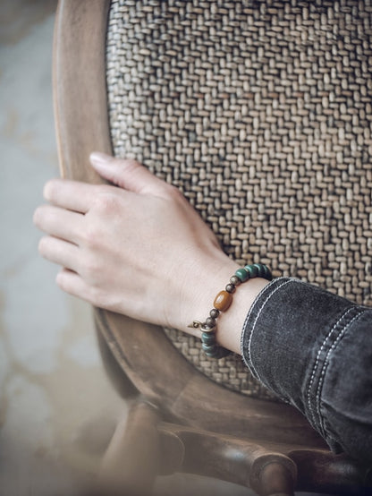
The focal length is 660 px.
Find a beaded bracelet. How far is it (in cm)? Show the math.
Pixel: (224, 305)
Edges: (202, 347), (254, 263)
Apparent span = √((254 − 202)² + (347 − 263)²) = 99 px
Physical span ≈ 6.0 cm
Distance from the camera = focal length × physical span ÷ apparent span = 660 × 6.0 ÷ 99 = 40.0 cm
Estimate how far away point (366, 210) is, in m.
0.431
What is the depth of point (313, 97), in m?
0.430
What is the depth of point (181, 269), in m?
0.420
